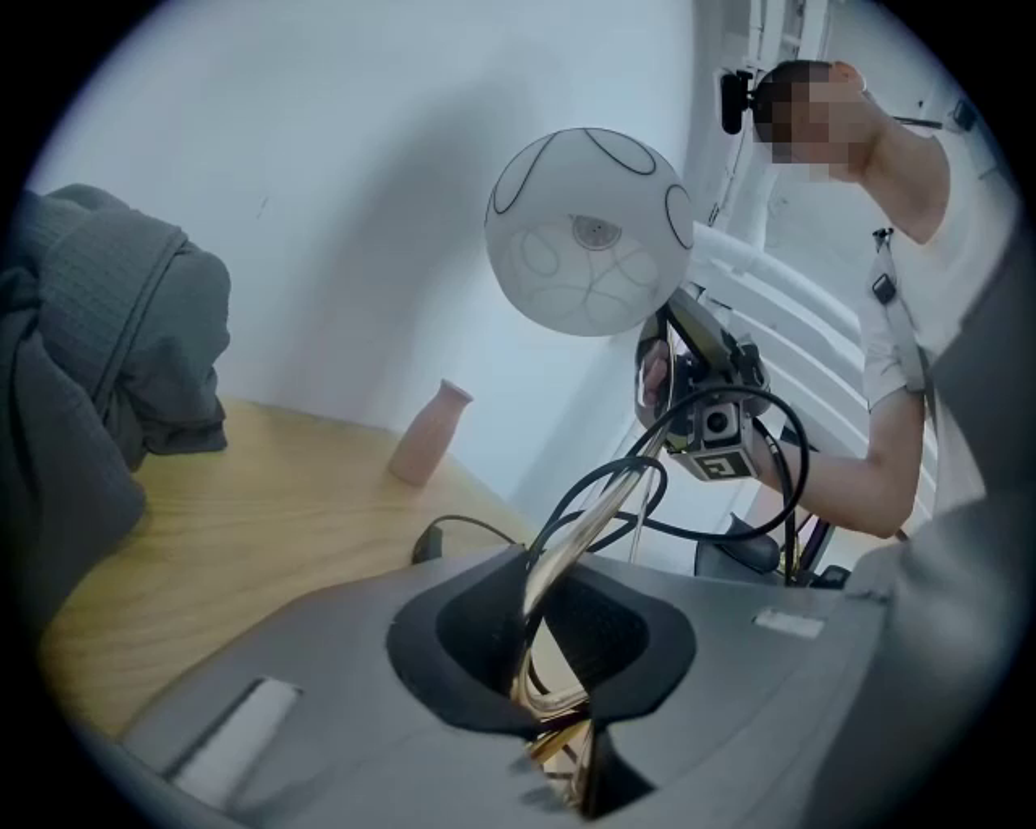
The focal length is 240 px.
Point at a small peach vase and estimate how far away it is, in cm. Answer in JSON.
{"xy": [423, 447], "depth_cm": 27.8}
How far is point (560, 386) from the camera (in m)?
1.040
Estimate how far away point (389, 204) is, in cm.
19.8
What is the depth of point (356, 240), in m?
0.196
